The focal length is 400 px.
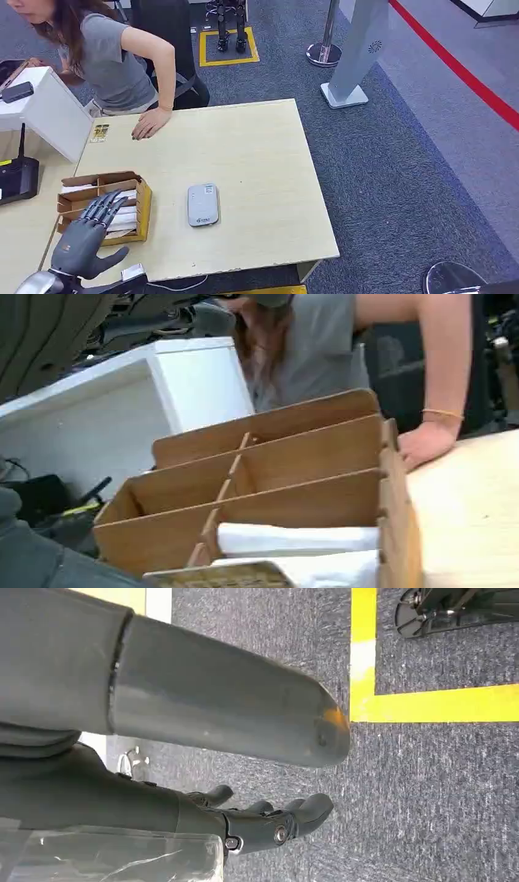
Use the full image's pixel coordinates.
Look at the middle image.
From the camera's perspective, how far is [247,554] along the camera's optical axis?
208 millimetres

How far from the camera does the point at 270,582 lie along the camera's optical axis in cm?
12.7

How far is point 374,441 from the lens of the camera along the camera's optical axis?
0.24 metres

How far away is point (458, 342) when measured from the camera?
537 millimetres

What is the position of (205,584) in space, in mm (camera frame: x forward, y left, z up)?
(134, 18, -48)

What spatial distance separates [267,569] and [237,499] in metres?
0.10

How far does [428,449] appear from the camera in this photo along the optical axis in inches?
20.42

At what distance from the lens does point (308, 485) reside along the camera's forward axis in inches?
8.30

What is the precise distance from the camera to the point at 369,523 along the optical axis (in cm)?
20.7

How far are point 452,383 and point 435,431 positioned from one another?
0.07m

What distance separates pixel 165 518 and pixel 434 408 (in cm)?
43.4

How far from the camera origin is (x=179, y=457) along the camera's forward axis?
306mm

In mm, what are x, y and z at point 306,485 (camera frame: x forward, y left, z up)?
(211, -25, -24)
